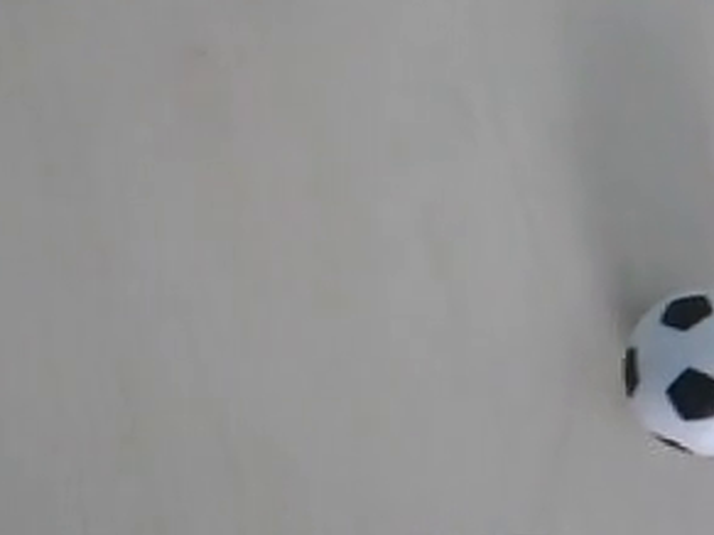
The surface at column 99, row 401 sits 25.7 centimeters from the camera.
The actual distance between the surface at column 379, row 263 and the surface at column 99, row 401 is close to 6.4 centimeters.
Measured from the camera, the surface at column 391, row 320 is 26.4 centimeters away.
